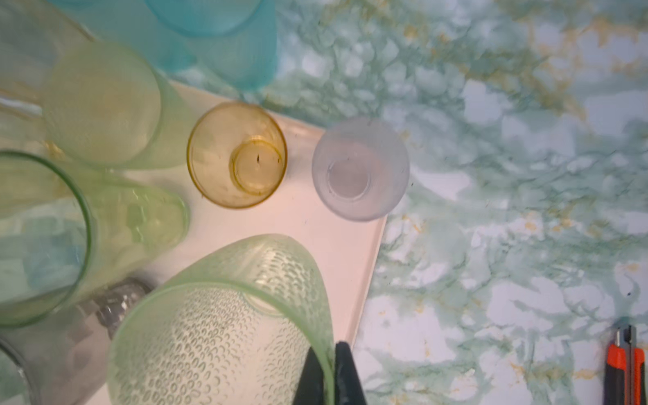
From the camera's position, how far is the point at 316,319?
0.090m

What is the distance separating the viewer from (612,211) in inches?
11.76

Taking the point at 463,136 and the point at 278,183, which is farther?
the point at 463,136

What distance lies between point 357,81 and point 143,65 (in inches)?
7.46

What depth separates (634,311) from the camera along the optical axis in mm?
300

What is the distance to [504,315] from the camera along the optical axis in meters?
0.293

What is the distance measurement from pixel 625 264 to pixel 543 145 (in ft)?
0.499

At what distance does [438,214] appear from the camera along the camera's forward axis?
11.39 inches

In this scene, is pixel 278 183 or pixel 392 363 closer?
pixel 278 183

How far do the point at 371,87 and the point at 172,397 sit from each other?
278 mm

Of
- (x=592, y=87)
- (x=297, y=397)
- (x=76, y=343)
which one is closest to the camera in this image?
(x=297, y=397)

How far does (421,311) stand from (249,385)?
0.710ft

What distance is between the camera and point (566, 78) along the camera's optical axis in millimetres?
296

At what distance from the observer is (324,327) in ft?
0.306

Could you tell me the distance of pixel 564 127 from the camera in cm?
29.6

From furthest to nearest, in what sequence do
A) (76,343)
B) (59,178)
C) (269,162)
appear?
(269,162), (76,343), (59,178)

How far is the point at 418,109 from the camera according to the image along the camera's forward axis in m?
0.288

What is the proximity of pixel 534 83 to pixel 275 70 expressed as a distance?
273mm

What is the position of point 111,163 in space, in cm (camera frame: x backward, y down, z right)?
(-17.6, -2.4, -13.7)

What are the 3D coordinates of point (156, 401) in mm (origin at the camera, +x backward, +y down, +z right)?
(-100, 68, -61)

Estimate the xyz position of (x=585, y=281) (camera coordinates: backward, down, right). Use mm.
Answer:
(-297, 80, 281)

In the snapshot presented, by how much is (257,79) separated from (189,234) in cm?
15.8
